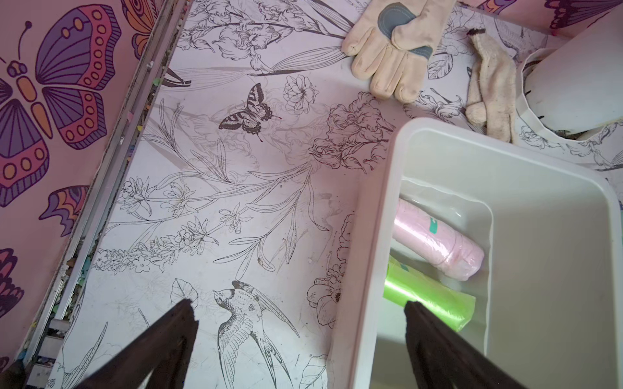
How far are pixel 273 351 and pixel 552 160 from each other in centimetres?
34.9

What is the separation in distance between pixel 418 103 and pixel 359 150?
13.0 cm

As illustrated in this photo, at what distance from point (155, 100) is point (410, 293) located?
1.377 ft

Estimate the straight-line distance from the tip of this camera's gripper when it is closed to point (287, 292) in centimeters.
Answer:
20.8

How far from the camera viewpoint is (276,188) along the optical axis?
0.310 m

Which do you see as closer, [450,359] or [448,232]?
[450,359]

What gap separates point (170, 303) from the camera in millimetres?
273

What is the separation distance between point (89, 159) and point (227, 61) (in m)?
0.243

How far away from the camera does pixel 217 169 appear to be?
307 millimetres

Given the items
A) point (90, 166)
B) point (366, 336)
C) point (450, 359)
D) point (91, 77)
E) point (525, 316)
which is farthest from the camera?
point (90, 166)

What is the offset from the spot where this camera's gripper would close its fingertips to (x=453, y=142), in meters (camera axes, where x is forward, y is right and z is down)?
(0.104, 0.139, -0.092)

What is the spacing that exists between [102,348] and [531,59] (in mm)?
758

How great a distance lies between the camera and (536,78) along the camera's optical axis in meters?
0.348

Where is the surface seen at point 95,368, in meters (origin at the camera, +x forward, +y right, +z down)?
(0.255, -0.241, 0.196)

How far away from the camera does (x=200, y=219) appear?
0.294m

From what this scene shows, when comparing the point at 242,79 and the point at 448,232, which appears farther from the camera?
the point at 242,79

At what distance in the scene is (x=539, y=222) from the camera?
0.237 metres

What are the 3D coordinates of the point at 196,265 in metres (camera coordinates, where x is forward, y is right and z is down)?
(0.283, -0.136, 0.091)

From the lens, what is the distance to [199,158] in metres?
0.308

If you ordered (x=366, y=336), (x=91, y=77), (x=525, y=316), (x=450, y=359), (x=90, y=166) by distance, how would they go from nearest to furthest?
1. (x=450, y=359)
2. (x=366, y=336)
3. (x=525, y=316)
4. (x=91, y=77)
5. (x=90, y=166)

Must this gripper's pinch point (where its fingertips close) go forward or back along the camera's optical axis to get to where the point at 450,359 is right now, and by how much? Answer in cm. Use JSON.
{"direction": "back", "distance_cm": 2.3}

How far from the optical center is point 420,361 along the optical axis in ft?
0.286

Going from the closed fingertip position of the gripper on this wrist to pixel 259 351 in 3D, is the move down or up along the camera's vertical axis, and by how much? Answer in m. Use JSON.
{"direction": "down", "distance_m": 0.138}

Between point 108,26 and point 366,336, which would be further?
point 108,26

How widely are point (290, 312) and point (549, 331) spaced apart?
0.265 meters

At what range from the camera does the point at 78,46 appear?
0.267 m

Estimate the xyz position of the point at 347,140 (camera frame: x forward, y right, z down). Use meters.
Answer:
(0.333, 0.070, -0.072)
